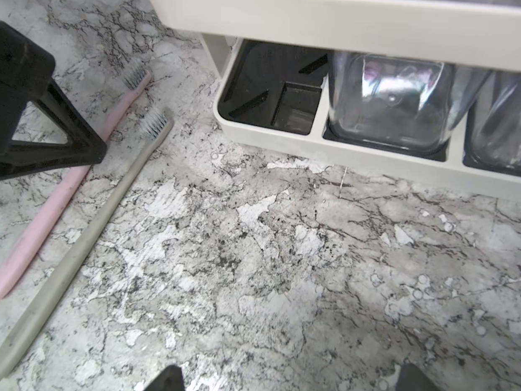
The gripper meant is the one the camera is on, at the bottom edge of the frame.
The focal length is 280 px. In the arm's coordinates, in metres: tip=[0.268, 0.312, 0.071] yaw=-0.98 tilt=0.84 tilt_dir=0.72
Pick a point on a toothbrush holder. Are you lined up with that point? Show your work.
Toothbrush holder: at (422, 24)
Spot straight below the gripper: (306, 368)
Offset right in the picture ≈ 0.046 m
Offset up in the picture ≈ 0.101 m
Picture right, in the arm's axes = (cos(yaw), sin(yaw)) = (cos(-0.98), sin(-0.98)) = (0.557, -0.830)
Picture up, in the arm's axes = (-sin(yaw), cos(yaw)) = (0.830, 0.557)
Move = offset right · picture right + offset up · picture up = 0.046 · (0.557, -0.830) + 0.101 · (0.830, 0.557) = (0.109, 0.018) m
Goal = tip + move = (0.268, 0.312) + (0.109, 0.018) = (0.377, 0.330) m
Length of the move = √(0.109² + 0.018²) = 0.110 m
Lined up (within 0.02 m)? 0.110 ≥ 0.02, so no
